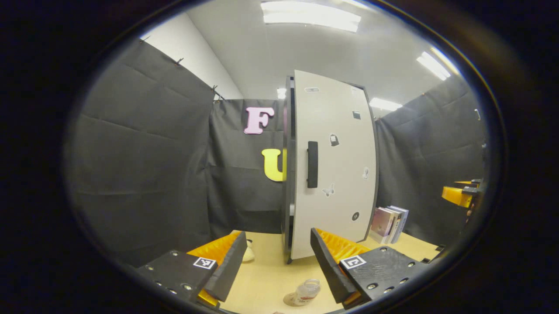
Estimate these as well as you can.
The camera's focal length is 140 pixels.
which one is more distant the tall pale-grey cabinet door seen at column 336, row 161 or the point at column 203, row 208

the point at column 203, row 208

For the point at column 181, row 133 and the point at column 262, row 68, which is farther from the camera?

the point at column 262, row 68

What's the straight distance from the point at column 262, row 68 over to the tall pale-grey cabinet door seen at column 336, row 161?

~262.4 centimetres

